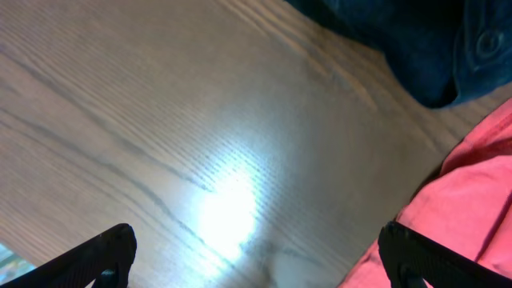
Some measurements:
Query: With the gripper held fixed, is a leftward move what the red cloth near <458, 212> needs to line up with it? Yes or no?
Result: Yes
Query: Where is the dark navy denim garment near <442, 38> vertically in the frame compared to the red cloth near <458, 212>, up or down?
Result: up
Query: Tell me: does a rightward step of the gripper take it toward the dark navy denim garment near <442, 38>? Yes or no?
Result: Yes
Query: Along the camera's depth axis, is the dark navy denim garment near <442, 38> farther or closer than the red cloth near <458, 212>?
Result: closer
